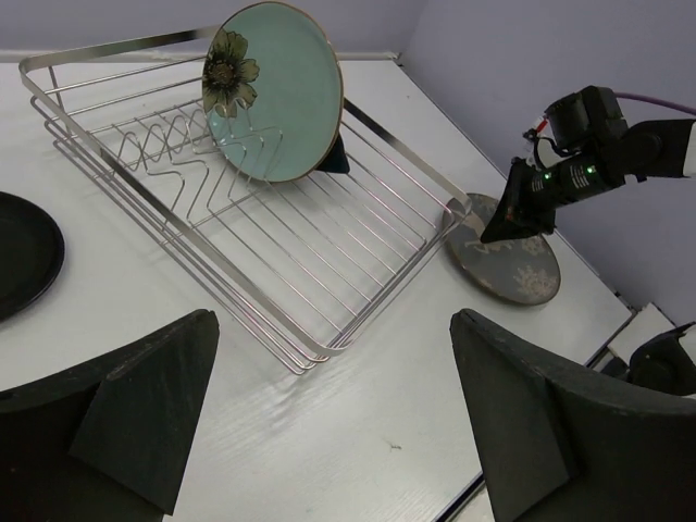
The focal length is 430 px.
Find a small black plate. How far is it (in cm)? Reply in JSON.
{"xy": [33, 245], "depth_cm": 39.6}
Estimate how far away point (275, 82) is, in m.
0.500
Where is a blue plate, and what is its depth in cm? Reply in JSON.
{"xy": [272, 71], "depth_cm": 49.8}
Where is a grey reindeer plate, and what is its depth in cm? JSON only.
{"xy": [518, 271], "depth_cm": 65.6}
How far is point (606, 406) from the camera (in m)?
0.062
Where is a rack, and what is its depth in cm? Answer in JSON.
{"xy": [306, 258], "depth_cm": 52.0}
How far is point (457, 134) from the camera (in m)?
0.856
